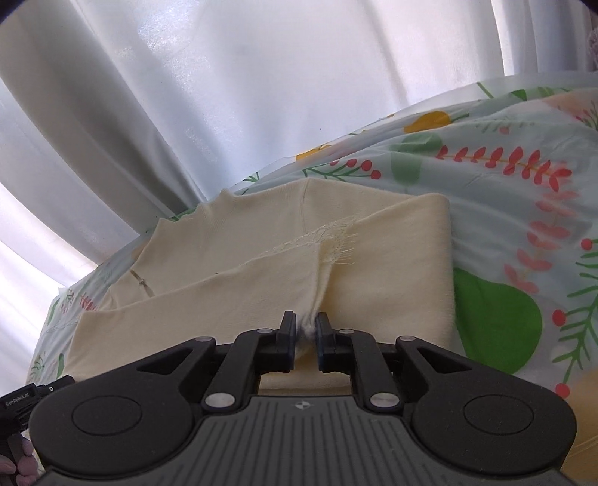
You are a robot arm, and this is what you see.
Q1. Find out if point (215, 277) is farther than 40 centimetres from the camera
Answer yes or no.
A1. no

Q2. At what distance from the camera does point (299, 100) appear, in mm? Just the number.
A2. 332

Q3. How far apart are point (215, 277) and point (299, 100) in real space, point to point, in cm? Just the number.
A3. 26.0

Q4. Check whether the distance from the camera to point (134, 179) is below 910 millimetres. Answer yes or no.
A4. yes

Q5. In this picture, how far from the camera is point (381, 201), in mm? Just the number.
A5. 213

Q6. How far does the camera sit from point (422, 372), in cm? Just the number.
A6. 6.4

